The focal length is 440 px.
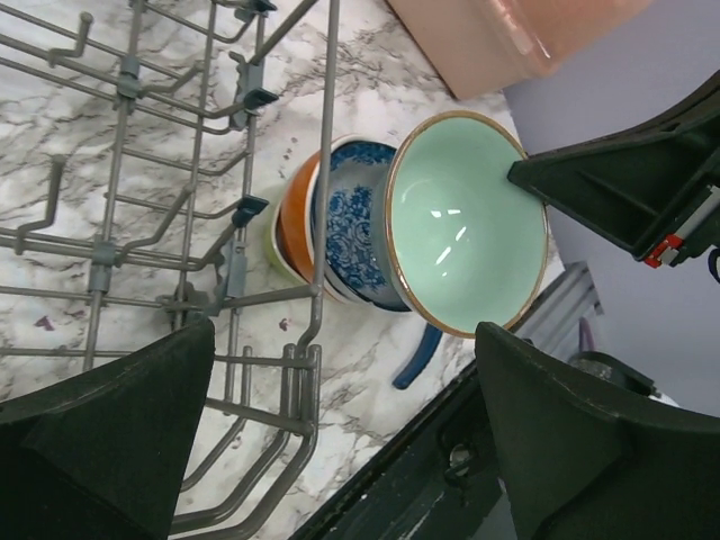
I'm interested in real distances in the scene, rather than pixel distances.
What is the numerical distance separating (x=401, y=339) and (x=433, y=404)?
77 millimetres

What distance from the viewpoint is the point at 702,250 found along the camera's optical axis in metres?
0.23

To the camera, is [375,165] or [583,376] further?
[375,165]

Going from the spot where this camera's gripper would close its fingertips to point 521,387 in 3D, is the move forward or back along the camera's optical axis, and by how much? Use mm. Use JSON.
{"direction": "back", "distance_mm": 43}

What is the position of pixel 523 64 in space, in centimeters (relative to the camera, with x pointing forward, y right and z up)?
(44.0, 16.1, 21.2)

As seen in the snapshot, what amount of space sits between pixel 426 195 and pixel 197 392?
6.84 inches

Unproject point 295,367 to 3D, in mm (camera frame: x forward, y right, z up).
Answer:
(177, -27, -37)

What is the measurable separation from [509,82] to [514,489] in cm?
46.6

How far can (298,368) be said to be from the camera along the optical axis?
6.94 inches

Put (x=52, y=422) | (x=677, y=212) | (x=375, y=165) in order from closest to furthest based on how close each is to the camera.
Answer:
1. (x=52, y=422)
2. (x=677, y=212)
3. (x=375, y=165)

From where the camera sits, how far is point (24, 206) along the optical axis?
0.814 ft

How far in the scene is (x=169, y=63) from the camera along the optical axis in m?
0.31

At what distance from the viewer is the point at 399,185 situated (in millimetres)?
241

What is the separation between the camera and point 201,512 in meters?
0.16

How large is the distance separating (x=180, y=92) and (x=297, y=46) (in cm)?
12.7

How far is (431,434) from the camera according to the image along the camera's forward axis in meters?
0.43

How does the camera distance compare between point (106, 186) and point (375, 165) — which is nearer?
point (106, 186)

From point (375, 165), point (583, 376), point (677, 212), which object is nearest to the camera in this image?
point (583, 376)

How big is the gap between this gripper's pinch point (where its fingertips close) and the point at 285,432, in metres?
0.06

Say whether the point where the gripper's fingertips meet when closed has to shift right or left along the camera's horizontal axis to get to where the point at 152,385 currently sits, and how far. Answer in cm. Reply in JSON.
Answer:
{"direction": "left", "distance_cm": 4.4}

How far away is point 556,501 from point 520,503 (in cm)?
2.3

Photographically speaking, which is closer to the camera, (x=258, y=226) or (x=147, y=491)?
(x=147, y=491)

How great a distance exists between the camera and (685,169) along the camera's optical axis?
8.91 inches

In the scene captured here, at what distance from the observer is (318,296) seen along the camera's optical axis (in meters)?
0.18

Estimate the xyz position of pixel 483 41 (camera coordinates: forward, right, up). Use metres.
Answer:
(0.445, 0.121, 0.238)

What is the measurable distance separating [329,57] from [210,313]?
142 millimetres

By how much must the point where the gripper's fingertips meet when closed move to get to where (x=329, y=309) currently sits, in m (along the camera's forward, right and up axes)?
(0.223, -0.022, -0.010)
